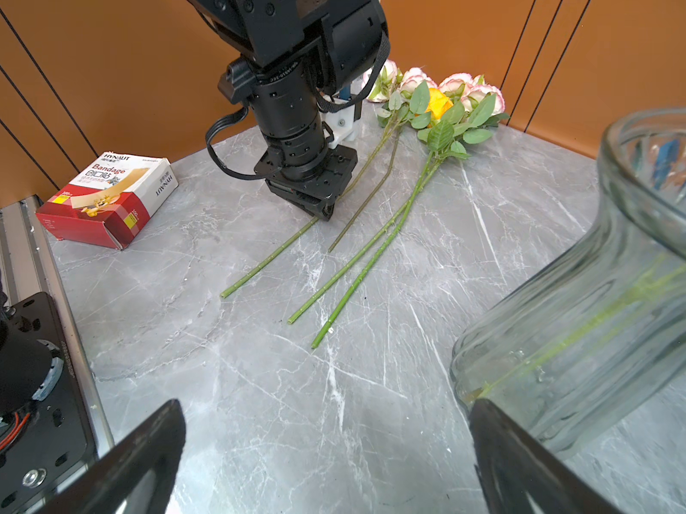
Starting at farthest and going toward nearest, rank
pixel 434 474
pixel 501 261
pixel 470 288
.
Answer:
pixel 501 261
pixel 470 288
pixel 434 474

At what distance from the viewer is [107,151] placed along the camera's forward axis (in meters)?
0.457

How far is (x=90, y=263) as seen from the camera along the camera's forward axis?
345 millimetres

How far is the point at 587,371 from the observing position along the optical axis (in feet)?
0.527

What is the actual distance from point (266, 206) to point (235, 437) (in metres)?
0.272

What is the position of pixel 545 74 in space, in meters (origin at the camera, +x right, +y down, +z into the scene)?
(0.349, -0.298, 0.515)

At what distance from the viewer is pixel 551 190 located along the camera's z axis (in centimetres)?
44.5

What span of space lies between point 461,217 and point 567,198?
0.541 feet

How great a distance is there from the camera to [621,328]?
138mm

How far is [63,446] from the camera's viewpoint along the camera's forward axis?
226 mm

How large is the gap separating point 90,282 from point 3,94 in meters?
0.269

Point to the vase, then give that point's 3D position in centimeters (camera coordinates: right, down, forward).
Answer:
[593,312], at (11.8, 2.4, 14.5)

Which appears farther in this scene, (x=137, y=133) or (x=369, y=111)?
(x=369, y=111)

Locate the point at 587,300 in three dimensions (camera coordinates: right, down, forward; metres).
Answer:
(0.116, 0.019, 0.146)

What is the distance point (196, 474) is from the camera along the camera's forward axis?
0.740 ft

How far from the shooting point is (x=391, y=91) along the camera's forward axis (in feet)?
1.876

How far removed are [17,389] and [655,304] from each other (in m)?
0.413

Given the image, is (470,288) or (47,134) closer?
(470,288)

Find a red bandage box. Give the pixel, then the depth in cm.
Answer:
(107,200), 35.2 cm
